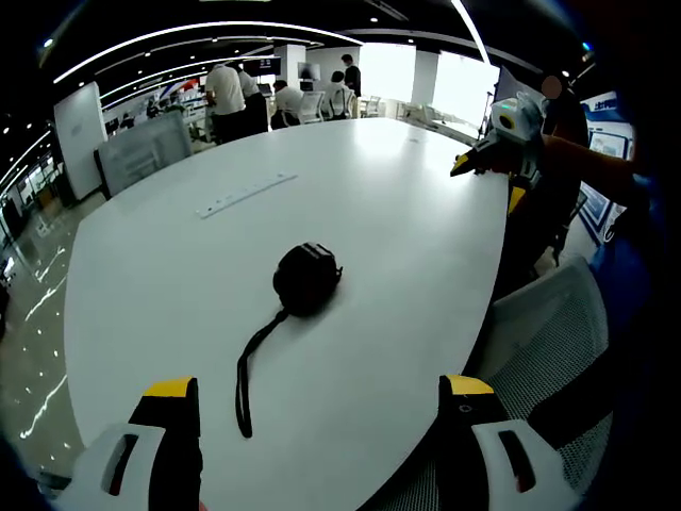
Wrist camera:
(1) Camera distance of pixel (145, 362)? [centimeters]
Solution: 22.7 centimetres.
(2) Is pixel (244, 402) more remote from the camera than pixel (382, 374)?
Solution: No.
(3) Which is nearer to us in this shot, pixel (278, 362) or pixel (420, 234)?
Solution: Pixel (278, 362).
